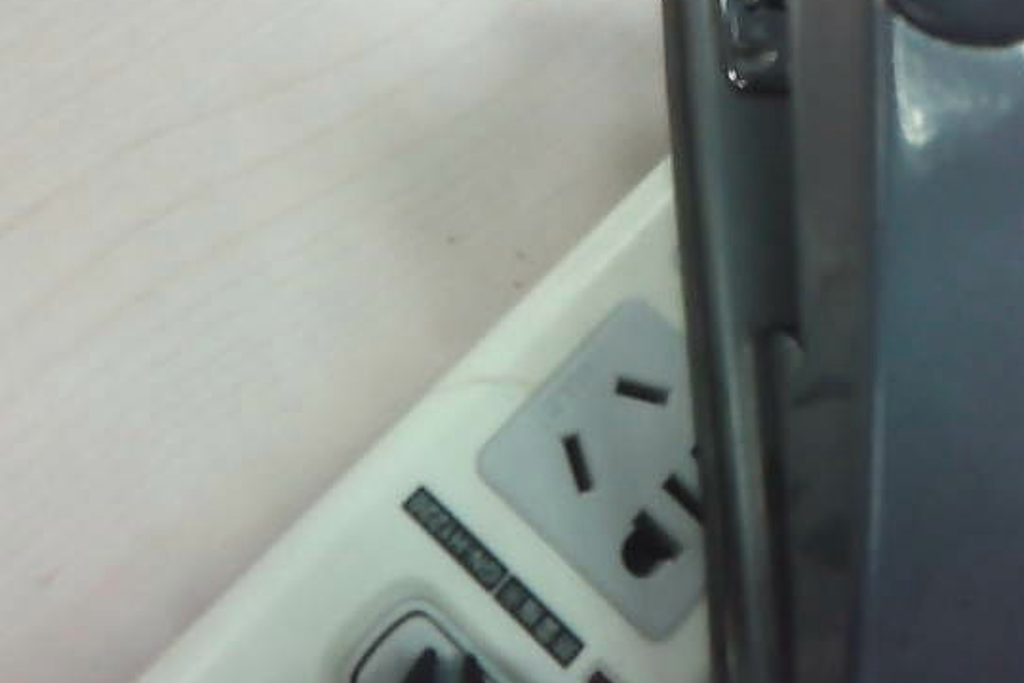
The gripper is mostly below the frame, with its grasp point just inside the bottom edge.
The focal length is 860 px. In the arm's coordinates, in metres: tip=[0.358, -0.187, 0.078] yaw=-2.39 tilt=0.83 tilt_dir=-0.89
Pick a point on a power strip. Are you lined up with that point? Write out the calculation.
Power strip: at (383, 569)
Where the gripper would land if it went straight down: (448, 664)
Offset right in the image: about -0.008 m
Offset up in the image: about 0.010 m
Image right, in the arm's axes = (cos(yaw), sin(yaw)) = (cos(-2.39), sin(-2.39)) = (-0.731, -0.683)
Image up, in the arm's axes = (-sin(yaw), cos(yaw)) = (0.683, -0.731)
Move = offset right * image right + offset up * image up = -0.008 * (-0.731, -0.683) + 0.010 * (0.683, -0.731) = (0.013, -0.002) m
Target = tip + move = (0.358, -0.187) + (0.013, -0.002) = (0.371, -0.189) m
Length of the move = sqrt(0.013^2 + (-0.002)^2) = 0.013 m
Lined up (within 0.02 m)? 0.013 < 0.02, so yes
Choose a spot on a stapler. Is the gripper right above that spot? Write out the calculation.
Stapler: at (880, 303)
Where the gripper would land if it went straight down: (448, 664)
Offset right in the image: about 0.041 m
Offset up in the image: about 0.035 m
Image right, in the arm's axes = (cos(yaw), sin(yaw)) = (cos(-2.39), sin(-2.39)) = (-0.731, -0.683)
Image up, in the arm's axes = (-sin(yaw), cos(yaw)) = (0.683, -0.731)
Move = offset right * image right + offset up * image up = 0.041 * (-0.731, -0.683) + 0.035 * (0.683, -0.731) = (-0.006, -0.054) m
Target = tip + move = (0.358, -0.187) + (-0.006, -0.054) = (0.352, -0.241) m
Length of the move = sqrt((-0.006)^2 + (-0.054)^2) = 0.054 m
Lined up (within 0.02 m)? 0.054 >= 0.02, so no
